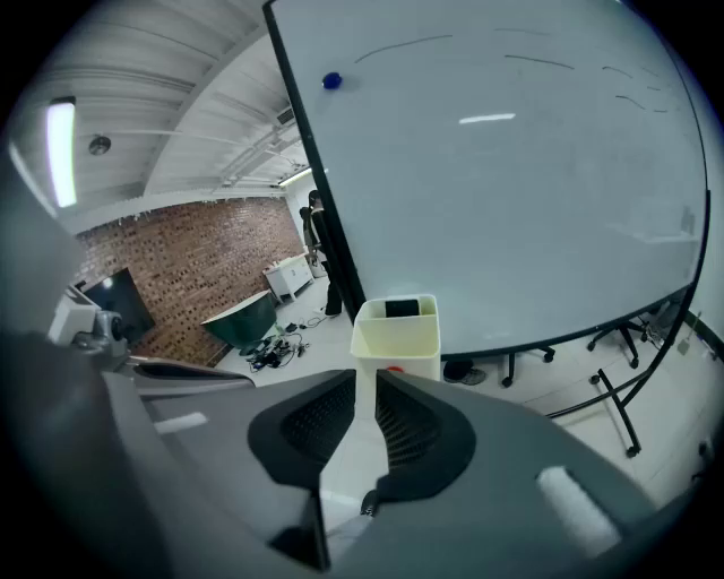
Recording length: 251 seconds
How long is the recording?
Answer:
The recording is 251 seconds long.
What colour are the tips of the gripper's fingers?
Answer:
Black
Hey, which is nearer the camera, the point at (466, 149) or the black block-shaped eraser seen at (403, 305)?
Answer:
The point at (466, 149).
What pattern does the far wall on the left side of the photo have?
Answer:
Reddish-brown brick pattern
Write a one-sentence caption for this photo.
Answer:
A robot gripper faces a cream plastic box at the lower edge of a large whiteboard in an office with a brick wall.
